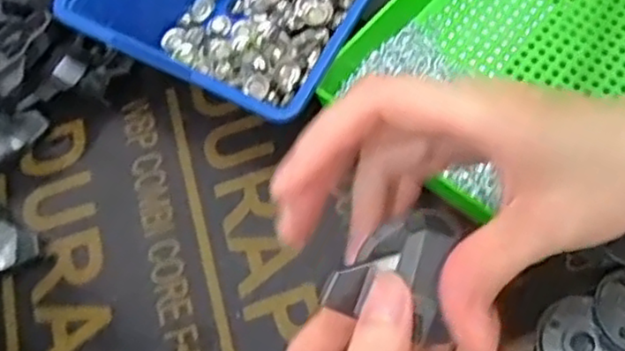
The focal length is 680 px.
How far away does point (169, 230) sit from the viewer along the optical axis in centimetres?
38.0

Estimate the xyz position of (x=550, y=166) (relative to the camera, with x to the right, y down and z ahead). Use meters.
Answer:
(0.075, -0.003, 0.207)

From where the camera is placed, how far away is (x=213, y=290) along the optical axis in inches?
14.21

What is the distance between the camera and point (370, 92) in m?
0.21

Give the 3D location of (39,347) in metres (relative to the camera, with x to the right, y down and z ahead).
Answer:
(-0.128, 0.082, 0.368)

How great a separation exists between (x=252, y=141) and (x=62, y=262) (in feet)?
0.37

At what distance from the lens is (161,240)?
1.241 ft

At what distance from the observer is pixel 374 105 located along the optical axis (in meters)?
0.21

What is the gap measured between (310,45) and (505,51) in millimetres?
111

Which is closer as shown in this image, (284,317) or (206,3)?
(284,317)

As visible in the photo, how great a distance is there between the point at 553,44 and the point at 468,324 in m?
0.21

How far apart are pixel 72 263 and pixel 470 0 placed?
0.847ft

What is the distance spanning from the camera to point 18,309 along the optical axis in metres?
0.38

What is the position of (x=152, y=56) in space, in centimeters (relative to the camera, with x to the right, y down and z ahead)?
(-7.8, -6.1, 35.7)

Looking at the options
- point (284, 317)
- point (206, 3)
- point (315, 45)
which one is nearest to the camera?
point (284, 317)

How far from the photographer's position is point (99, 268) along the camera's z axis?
38.1 cm

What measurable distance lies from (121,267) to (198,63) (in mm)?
122

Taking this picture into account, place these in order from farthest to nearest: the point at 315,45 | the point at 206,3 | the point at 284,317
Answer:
the point at 206,3 → the point at 315,45 → the point at 284,317

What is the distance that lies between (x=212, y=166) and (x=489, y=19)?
6.97 inches

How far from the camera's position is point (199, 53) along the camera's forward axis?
1.368 ft

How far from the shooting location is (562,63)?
13.92 inches

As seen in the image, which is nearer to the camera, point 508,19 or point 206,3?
point 508,19
